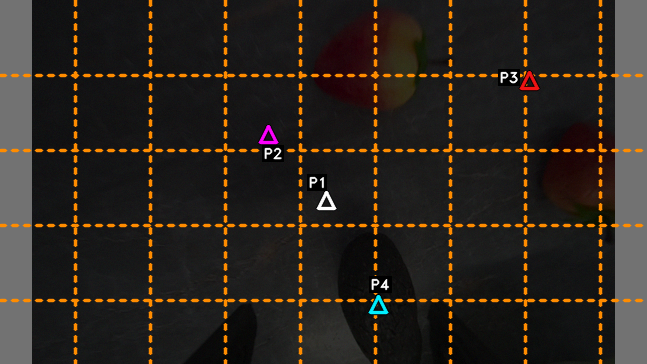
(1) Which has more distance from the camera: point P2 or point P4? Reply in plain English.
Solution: Seen from the camera, of point P4 and point P2 the further one is point P2.
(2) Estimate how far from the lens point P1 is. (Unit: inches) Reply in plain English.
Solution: Point P1 lies at roughly 7.2 inches from the camera.
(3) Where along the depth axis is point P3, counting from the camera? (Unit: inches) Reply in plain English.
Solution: As far as I can tell, point P3 is 7.3 inches from the camera.
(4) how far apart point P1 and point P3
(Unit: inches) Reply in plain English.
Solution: As the crow flies, point P1 to point P3 is 7.6 inches.
